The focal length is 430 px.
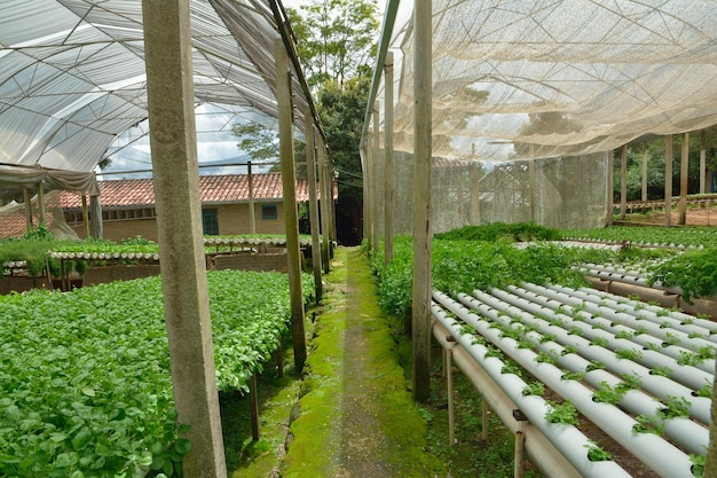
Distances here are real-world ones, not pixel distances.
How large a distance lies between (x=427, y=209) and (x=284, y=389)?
9.01ft

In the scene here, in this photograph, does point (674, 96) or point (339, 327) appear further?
point (674, 96)

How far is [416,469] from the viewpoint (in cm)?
325

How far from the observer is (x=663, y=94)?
8602 millimetres

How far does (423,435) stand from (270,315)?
2054mm

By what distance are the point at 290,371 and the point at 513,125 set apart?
9.92 meters

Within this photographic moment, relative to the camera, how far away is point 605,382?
7.67ft

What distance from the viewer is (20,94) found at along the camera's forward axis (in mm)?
13391

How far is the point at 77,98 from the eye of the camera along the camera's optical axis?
16000 mm

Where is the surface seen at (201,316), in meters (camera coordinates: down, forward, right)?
(0.36, 1.97, -0.72)

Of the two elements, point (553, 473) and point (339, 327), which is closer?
point (553, 473)

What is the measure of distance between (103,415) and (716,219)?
20057 millimetres

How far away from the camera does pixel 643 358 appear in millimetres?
2686

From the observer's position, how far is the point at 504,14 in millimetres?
6152

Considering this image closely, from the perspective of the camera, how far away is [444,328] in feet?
13.5

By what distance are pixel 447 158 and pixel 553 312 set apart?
15.5 m

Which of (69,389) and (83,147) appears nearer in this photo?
(69,389)

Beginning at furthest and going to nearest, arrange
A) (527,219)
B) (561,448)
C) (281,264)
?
(527,219), (281,264), (561,448)

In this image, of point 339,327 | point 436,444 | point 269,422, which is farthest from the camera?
point 339,327

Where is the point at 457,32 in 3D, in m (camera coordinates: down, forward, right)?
(-3.03, 6.34, 1.46)

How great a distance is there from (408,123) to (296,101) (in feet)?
13.4

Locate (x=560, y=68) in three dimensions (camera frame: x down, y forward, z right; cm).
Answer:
(-335, 846, 397)

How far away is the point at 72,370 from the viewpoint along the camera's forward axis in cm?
273
